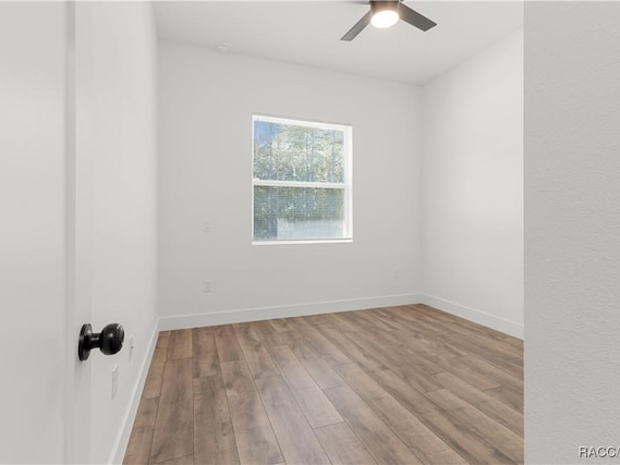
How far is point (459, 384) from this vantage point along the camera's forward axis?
79.7 inches

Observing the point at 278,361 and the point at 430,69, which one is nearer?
the point at 278,361

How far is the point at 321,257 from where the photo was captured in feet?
12.1

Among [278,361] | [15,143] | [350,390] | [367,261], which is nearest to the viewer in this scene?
[15,143]

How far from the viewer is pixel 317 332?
119 inches

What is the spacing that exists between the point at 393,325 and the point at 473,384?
4.02ft

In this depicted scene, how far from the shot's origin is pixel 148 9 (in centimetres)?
240

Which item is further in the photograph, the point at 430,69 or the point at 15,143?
the point at 430,69

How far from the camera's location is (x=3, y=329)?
353 mm

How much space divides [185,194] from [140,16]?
155 cm

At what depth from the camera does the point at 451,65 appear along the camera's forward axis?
3.62 metres

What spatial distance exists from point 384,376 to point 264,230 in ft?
6.50

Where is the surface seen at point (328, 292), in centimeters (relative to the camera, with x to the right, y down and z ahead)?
(22, 69, 370)

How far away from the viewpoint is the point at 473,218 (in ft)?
11.2

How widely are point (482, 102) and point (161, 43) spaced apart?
3244mm

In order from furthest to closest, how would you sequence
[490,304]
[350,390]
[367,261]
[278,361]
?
[367,261] → [490,304] → [278,361] → [350,390]

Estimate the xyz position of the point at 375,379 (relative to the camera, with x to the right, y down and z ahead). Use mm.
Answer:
(430, 966, 2104)

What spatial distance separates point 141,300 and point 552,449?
2017 millimetres

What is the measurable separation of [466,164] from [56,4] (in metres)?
3.67

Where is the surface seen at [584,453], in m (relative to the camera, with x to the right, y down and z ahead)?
(0.59, 0.48, 0.69)

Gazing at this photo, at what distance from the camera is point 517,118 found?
2934mm

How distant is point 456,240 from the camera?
3635 mm
